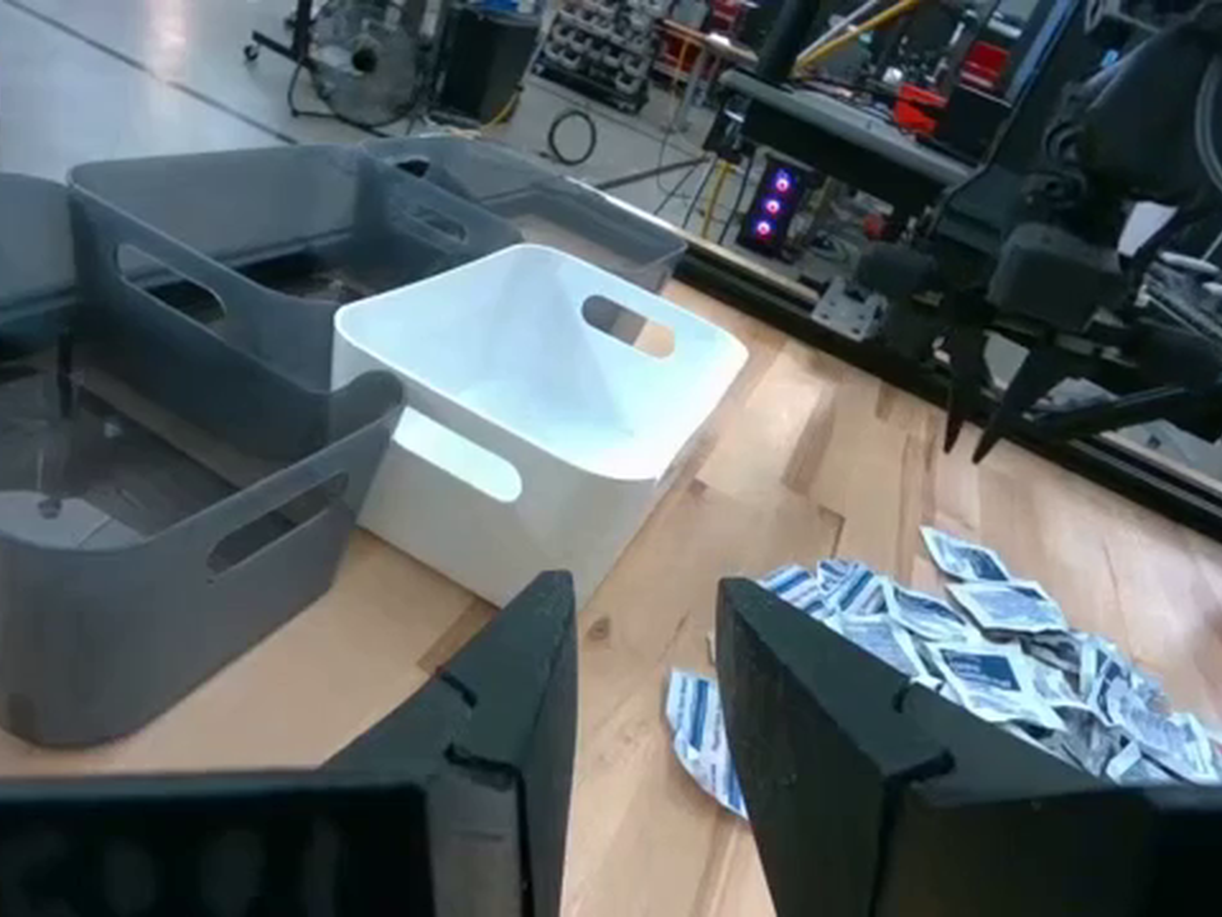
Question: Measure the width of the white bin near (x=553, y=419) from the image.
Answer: 6 inches

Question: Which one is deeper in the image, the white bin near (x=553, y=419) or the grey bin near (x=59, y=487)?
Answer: the white bin

